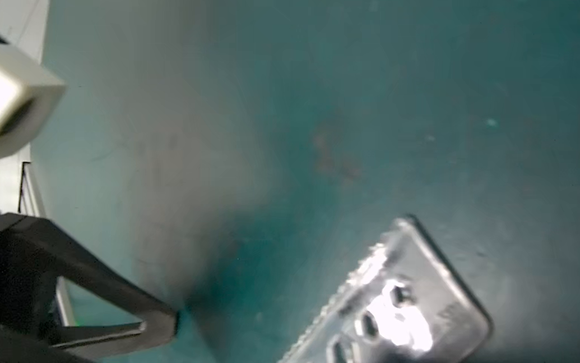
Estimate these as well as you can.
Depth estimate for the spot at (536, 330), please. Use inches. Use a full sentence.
The depth of the spot at (536, 330) is 3.0 in.
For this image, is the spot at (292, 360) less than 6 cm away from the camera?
nope
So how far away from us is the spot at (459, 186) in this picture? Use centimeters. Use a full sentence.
From the viewpoint of this photo, the spot at (459, 186) is 8.9 cm away.
